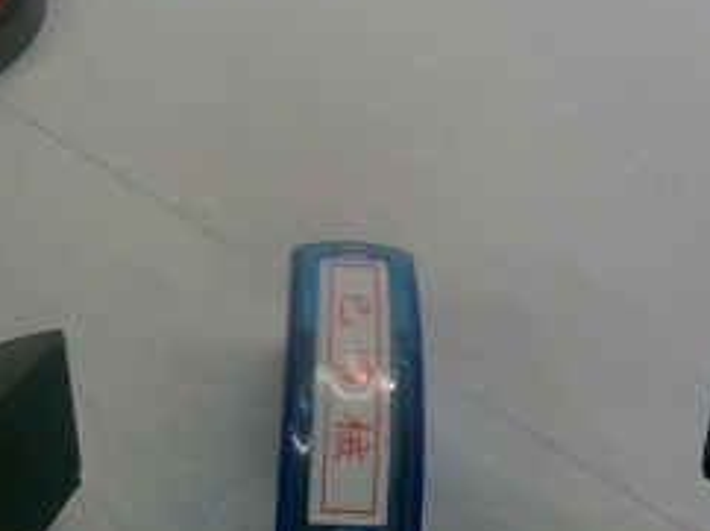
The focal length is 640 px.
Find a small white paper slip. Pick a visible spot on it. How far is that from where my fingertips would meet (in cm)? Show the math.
Where the fingertips would meet: pixel (380, 350), depth ≈ 11.2 cm
Small white paper slip: pixel (350, 453), depth ≈ 8.5 cm
Ahead = object depth - fingertip depth = 8.5 - 11.2 = -2.7 cm
Right of the fingertips ≈ -0.6 cm
Down from the fingertips ≈ 1.2 cm
Straight-line distance = √(ahead² + right² + down²) = √((-2.7)² + (-0.6)² + 1.2²) = 3.0 cm
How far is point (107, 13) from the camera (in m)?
0.185
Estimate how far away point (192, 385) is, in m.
0.144
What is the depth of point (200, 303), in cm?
15.2
